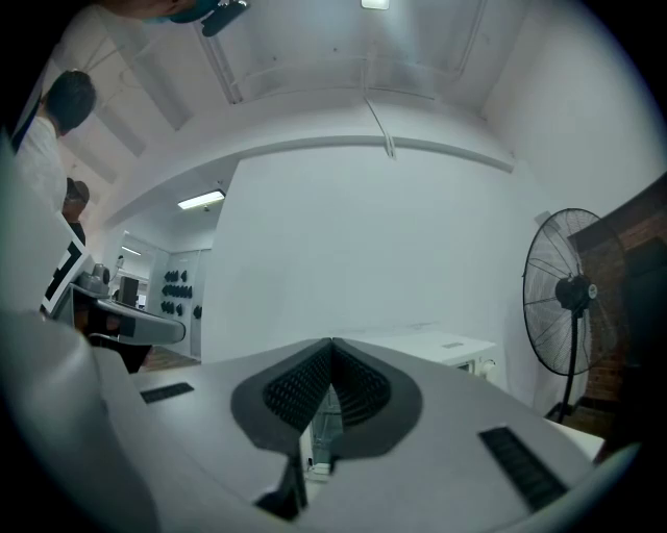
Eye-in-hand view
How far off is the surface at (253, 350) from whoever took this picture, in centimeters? 57.1 cm
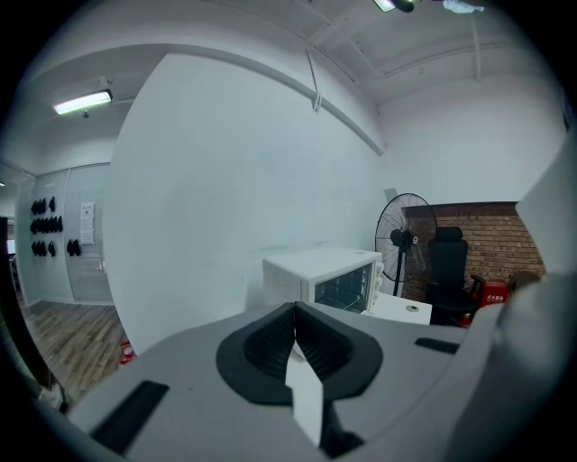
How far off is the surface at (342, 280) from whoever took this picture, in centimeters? 59.8 cm
